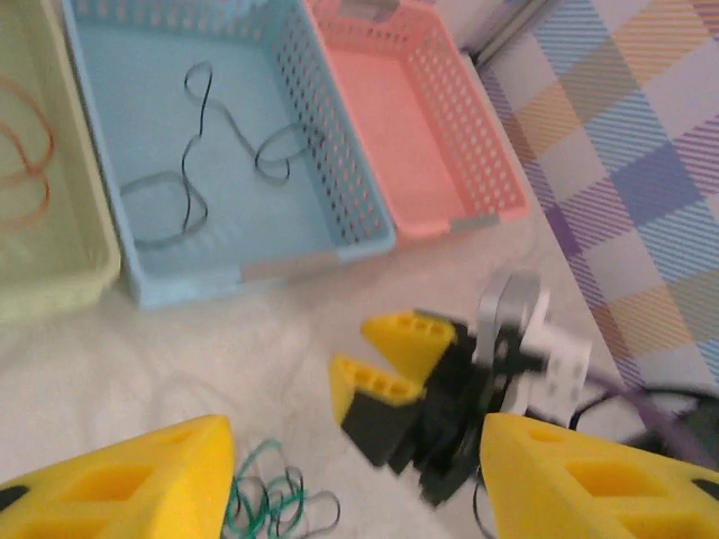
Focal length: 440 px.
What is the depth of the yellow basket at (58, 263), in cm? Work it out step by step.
Physical span: about 19.3 cm
Edges: (60, 26), (60, 311)
Span in pixels = 311 - 26 = 285 px
Depth = focal length * physical span / span in pixels = 440 * 19.3 / 285 = 29.8 cm
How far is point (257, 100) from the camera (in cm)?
45.9
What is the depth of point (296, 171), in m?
0.451
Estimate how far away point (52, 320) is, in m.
0.302
